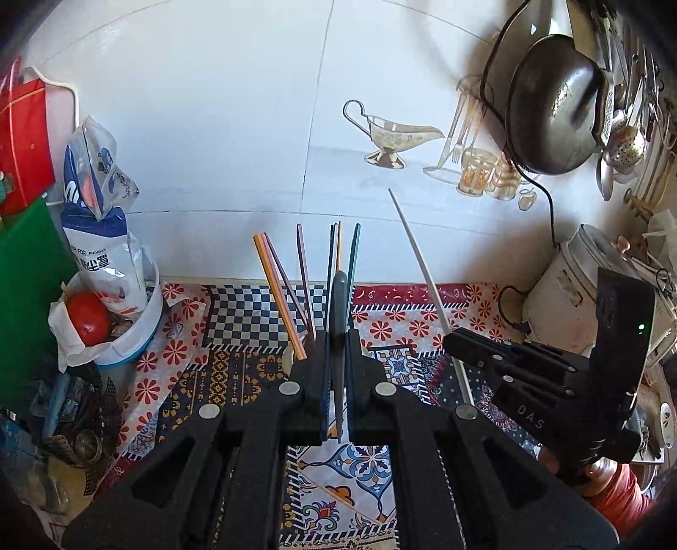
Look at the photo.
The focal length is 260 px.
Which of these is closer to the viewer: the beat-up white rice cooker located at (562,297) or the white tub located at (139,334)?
white tub
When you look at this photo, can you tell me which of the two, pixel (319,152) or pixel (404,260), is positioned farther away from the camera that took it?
pixel (404,260)
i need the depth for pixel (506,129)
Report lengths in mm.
251
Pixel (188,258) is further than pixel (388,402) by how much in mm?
291
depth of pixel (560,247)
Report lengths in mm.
426
